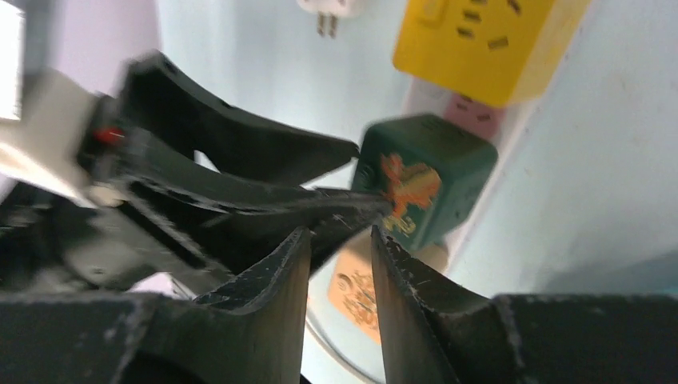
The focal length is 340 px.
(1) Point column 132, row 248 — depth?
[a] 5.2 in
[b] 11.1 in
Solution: a
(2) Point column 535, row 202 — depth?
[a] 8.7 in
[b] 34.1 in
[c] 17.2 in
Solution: a
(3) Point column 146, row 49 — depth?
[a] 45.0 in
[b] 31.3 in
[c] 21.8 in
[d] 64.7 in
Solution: c
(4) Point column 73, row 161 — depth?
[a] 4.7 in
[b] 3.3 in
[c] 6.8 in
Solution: a
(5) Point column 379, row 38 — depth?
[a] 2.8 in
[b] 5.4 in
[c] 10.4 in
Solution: c
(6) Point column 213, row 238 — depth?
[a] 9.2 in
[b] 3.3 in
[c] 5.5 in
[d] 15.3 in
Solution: c
